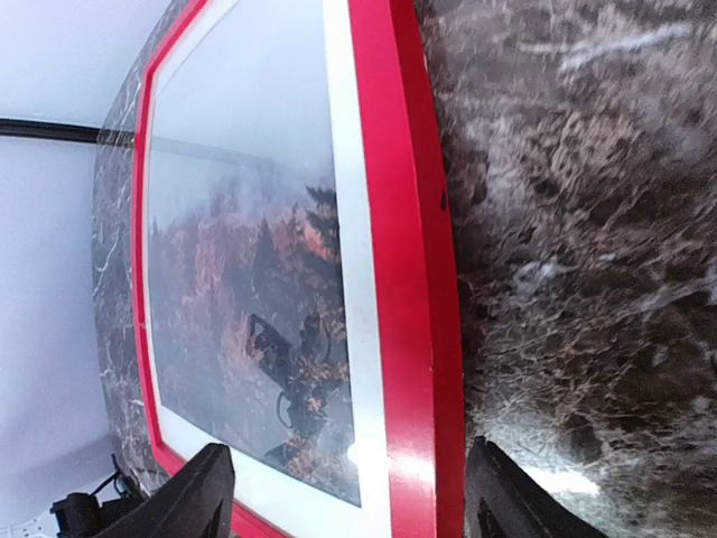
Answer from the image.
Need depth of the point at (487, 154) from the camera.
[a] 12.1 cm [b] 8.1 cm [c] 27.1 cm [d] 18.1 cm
[a]
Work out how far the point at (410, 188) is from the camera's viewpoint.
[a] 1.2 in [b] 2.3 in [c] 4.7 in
[c]
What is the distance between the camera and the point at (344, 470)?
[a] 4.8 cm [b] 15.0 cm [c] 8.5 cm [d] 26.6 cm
[b]
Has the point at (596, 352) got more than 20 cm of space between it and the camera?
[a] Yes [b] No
[b]
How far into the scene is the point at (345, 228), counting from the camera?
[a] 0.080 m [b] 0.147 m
[b]
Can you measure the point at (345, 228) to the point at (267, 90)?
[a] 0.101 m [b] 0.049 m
[a]
